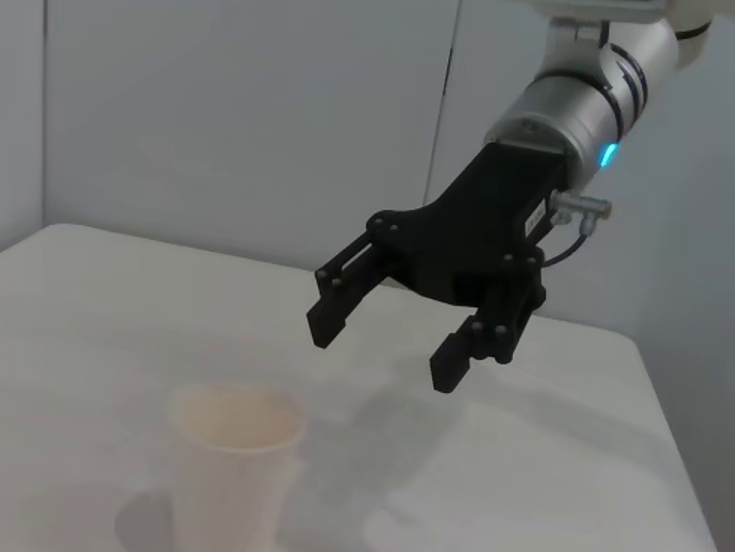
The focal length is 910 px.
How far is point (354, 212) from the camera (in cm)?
91.7
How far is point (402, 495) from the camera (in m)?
0.574
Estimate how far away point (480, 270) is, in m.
0.411
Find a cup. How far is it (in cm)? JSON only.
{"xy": [233, 476], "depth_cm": 44.6}
